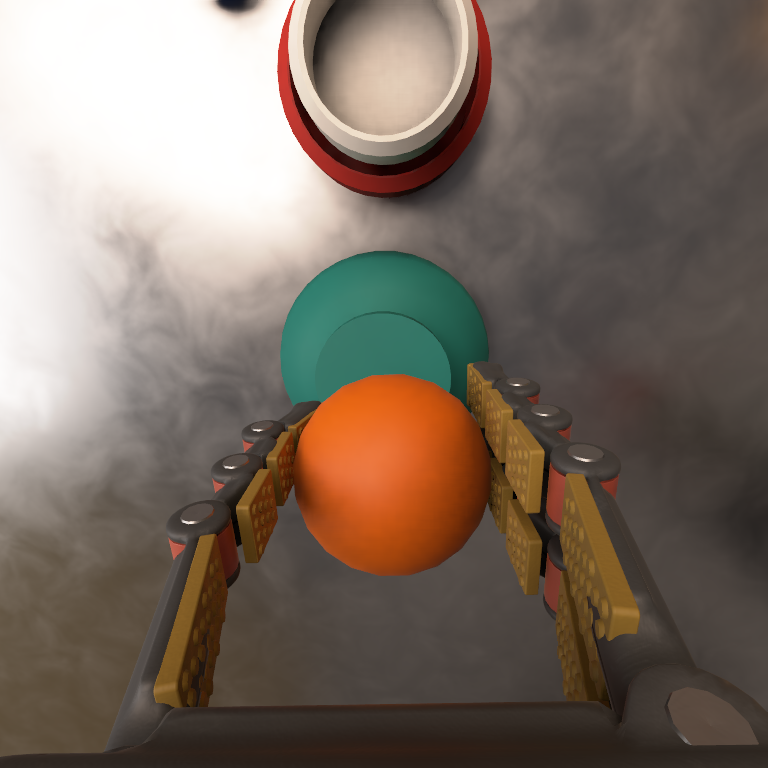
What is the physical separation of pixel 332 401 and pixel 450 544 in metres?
0.058

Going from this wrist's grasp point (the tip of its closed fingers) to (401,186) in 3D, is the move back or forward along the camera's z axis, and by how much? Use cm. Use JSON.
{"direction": "forward", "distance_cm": 14.3}

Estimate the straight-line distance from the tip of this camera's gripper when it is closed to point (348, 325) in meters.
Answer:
0.154

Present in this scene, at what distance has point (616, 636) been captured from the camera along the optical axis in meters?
0.061

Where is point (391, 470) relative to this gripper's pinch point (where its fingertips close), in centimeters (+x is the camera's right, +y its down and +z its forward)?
(-0.1, 0.5, -4.6)

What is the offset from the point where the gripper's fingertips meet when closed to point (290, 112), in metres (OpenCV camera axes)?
(-0.066, -0.204, 0.128)

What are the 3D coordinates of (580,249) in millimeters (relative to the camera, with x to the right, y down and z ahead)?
(164, -112, 364)

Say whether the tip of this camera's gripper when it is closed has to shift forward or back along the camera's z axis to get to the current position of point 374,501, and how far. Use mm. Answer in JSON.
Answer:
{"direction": "back", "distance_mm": 46}

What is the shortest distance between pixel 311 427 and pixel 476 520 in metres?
0.060

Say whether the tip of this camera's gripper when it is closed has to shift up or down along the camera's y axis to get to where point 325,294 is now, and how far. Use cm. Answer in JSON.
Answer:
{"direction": "up", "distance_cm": 8.8}

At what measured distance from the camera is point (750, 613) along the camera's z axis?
18.96 inches

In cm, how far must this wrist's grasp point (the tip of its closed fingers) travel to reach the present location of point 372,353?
15.1

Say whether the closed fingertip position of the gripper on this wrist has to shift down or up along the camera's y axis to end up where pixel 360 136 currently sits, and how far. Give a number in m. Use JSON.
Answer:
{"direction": "up", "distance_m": 0.168}

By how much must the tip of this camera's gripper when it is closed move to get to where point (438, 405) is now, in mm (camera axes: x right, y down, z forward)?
(14, -13, -32)

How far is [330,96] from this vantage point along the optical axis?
281mm

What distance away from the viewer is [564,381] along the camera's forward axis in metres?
0.400

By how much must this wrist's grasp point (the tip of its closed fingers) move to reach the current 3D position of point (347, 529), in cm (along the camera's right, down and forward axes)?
(-1.3, 2.3, -4.2)

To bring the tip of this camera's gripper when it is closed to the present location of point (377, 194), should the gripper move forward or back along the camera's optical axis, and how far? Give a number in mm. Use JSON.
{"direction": "forward", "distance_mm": 161}

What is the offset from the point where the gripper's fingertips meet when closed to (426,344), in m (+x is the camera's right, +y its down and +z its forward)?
(0.028, -0.048, 0.142)

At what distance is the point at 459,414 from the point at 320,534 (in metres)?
0.057
